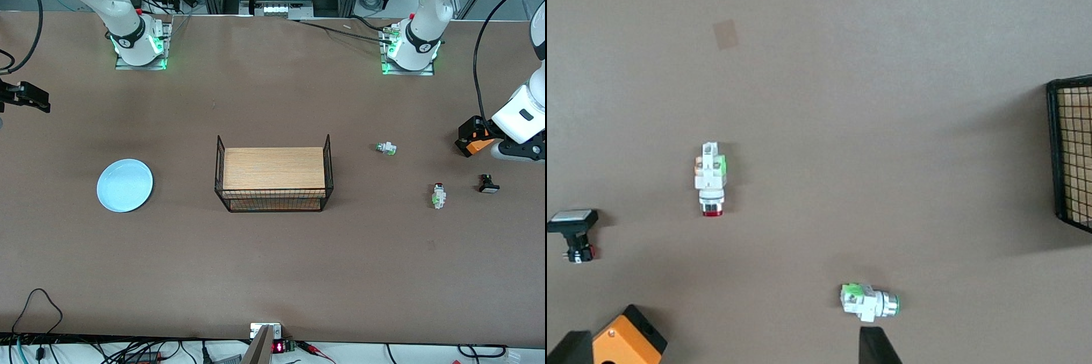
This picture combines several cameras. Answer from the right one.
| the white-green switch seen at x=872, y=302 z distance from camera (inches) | 19.9 |
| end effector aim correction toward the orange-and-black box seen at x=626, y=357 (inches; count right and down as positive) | (-5.4, +7.0) |
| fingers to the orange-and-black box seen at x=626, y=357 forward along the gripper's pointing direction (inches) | 12.7 |
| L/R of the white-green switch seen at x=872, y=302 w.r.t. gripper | right |
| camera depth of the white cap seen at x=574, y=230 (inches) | 20.3 |
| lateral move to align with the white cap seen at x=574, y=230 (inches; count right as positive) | -7.9 |
